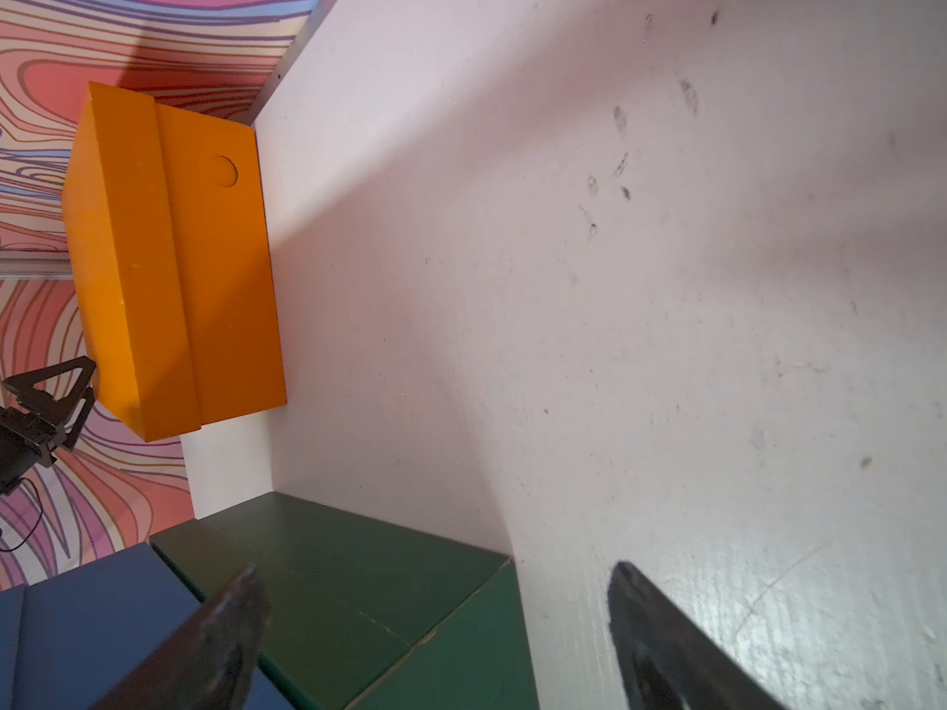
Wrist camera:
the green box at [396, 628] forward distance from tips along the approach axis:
4.7 centimetres
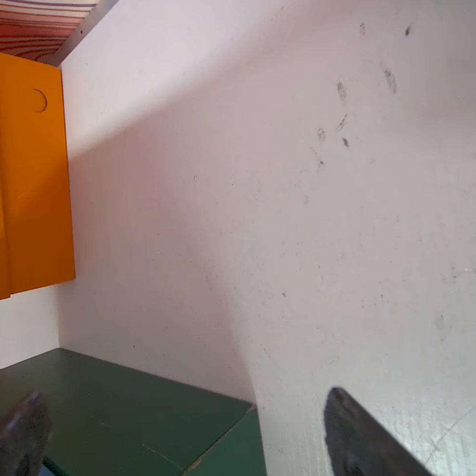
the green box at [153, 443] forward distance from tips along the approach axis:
6.4 centimetres
